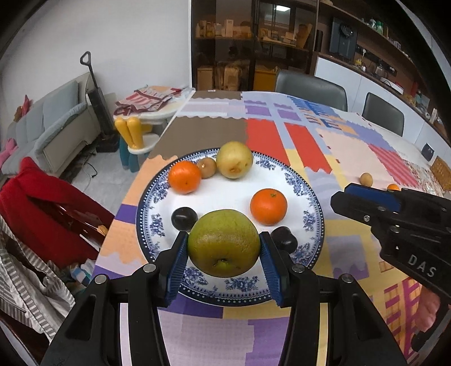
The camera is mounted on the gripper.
Q: Dragging the blue-and-white plate seen at (309, 194) to the right in the image: away from the centre or toward the centre?
A: away from the centre
Q: Flicking between left and right images of a stereo camera here, which would appear to jump more: the dark plum seen at (184, 219) or the big green pear seen at (224, 243)?
A: the big green pear
Q: Starting at the camera, which would the arm touch after the shorter straight move, the mandarin seen at (185, 177) or the big green pear seen at (224, 243)?
A: the big green pear
